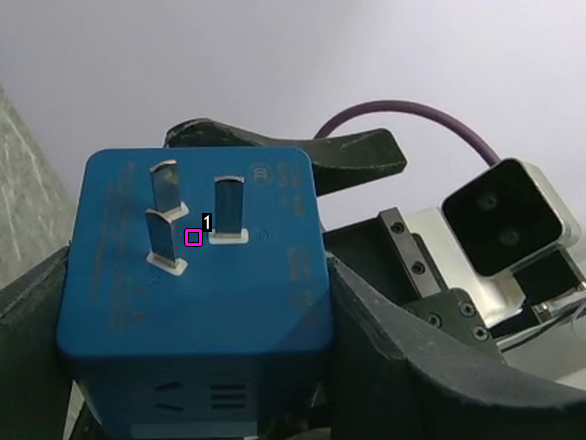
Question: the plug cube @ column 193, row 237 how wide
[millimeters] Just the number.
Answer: 57

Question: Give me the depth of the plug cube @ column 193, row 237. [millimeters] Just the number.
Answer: 130

